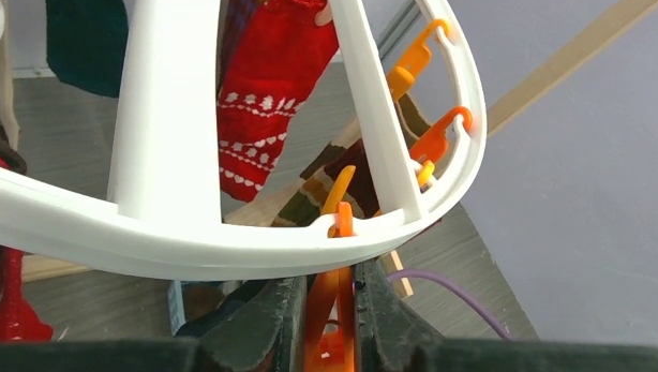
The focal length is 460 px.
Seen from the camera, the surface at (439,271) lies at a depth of 75.0 centimeters.
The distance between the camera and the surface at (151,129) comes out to 10.9 centimeters.
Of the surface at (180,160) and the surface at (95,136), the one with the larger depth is the surface at (95,136).
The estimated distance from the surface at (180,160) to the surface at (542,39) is 74.7 centimeters.
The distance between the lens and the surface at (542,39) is 72.2 centimeters.
